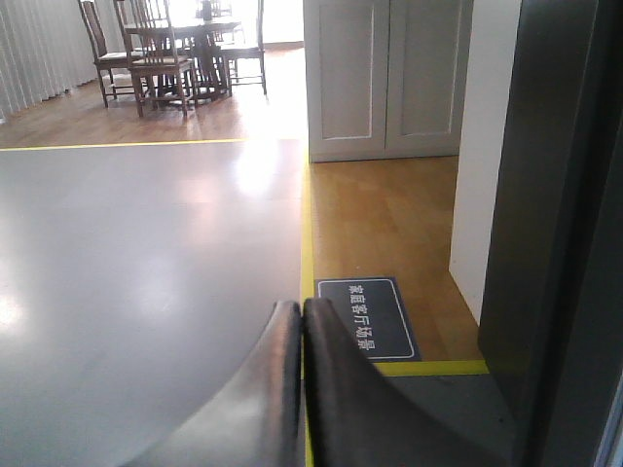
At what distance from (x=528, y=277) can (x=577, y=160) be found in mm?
821

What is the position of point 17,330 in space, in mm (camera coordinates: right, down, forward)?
(-975, 406, 1670)

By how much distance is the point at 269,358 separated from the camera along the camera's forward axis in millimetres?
88

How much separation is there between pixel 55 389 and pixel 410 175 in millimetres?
1961

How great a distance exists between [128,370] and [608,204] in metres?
1.437

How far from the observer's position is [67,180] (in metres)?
3.031

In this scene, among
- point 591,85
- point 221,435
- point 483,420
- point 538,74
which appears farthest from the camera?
point 483,420

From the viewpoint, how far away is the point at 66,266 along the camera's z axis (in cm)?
204.7

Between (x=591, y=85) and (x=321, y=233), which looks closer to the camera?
(x=591, y=85)

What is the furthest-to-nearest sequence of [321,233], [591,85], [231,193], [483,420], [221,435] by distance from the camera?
[231,193]
[321,233]
[483,420]
[591,85]
[221,435]

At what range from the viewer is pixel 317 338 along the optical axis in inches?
3.80

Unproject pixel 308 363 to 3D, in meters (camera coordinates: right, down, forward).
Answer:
(0.002, 0.032, 0.101)

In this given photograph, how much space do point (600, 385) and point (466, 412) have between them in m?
1.003

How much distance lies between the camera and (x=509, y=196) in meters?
1.122

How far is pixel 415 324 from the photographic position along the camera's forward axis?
60.65 inches

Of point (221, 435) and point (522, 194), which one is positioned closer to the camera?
point (221, 435)

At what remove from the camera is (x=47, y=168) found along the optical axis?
3.270m

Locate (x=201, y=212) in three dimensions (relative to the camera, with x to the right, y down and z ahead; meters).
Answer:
(-0.497, -0.001, 2.441)

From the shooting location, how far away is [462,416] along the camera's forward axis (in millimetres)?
1206

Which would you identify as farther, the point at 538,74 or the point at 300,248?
the point at 300,248

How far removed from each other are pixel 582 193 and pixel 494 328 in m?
1.051

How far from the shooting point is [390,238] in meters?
2.052

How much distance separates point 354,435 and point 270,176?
2.768m
